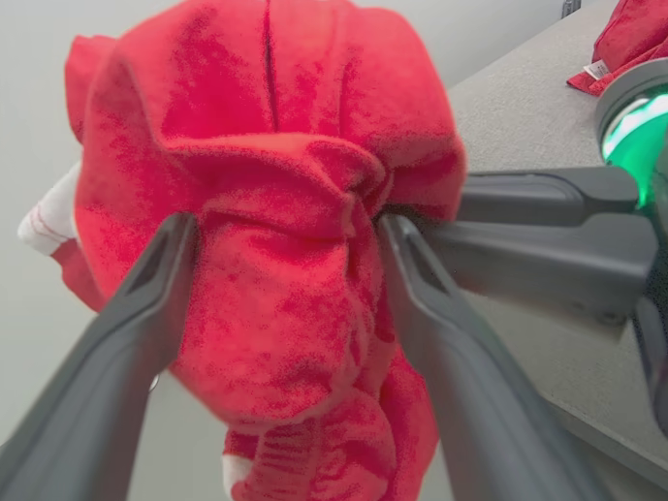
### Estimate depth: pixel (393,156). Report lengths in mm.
Pixel (393,156) sits 101 millimeters from the camera.

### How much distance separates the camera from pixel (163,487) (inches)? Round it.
The camera is separated from pixel (163,487) by 25 inches.

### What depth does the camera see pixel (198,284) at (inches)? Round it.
From where the picture was taken, pixel (198,284) is about 4 inches away.

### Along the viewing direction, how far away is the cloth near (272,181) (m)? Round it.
The depth of the cloth near (272,181) is 0.10 meters.

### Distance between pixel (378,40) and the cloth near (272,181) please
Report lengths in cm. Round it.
Taking depth into account, pixel (378,40) and the cloth near (272,181) are 4 centimeters apart.

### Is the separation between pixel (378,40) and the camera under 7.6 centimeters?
no

